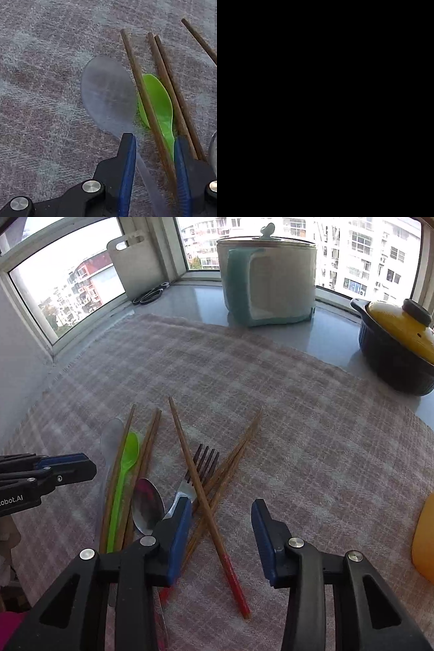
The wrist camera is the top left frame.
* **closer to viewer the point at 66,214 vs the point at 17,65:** The point at 66,214
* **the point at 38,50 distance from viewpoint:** 16 centimeters
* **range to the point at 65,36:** 17 centimeters
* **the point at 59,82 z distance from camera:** 16 centimeters
